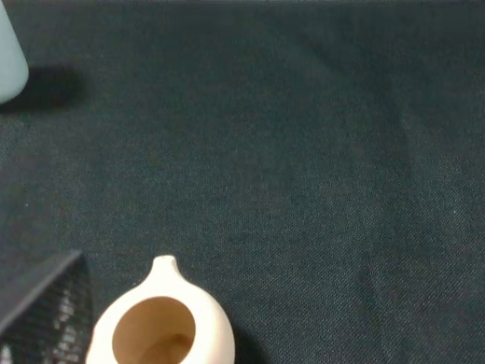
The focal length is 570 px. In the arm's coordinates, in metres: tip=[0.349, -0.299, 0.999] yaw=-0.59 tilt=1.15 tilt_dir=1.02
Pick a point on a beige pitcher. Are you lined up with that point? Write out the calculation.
Beige pitcher: pixel (164, 338)
Spot straight below the gripper: below the picture
Gap right in the picture ≈ -0.094 m
Gap up in the picture ≈ 0.099 m
Picture right, in the arm's axes = (cos(yaw), sin(yaw)) = (cos(-0.59), sin(-0.59)) = (0.831, -0.556)
Picture up, in the arm's axes = (-sin(yaw), cos(yaw)) = (0.556, 0.831)
Move = gap right × picture right + gap up × picture up = -0.094 × (0.831, -0.556) + 0.099 × (0.556, 0.831) = (-0.023, 0.135) m
New position = tip + move = (0.349, -0.299) + (-0.023, 0.135) = (0.326, -0.164) m
Distance to move = √((-0.023)² + 0.135²) = 0.137 m
Lined up (within 0.02 m)? 0.137 ≥ 0.02, so no
